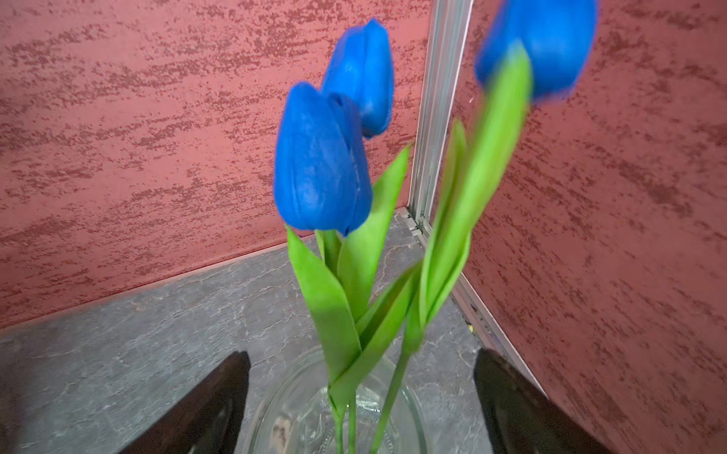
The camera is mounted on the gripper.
The TCP reaches the blue tulip at (359, 74) after a tool-frame translation of 0.1 cm to the left, 9.1 cm up and 5.0 cm forward.
